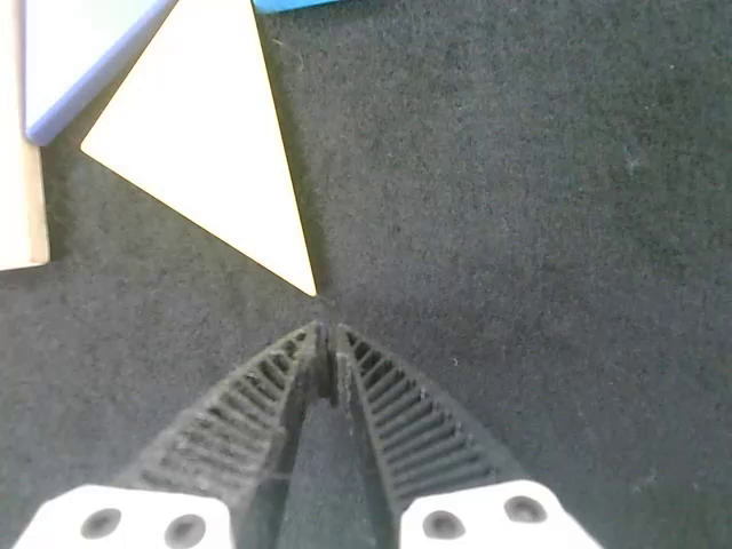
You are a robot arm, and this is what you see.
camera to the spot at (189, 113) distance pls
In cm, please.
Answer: 13.8
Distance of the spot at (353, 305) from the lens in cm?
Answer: 13.7
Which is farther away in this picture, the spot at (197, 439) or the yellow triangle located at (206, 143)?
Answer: yellow triangle located at (206, 143)
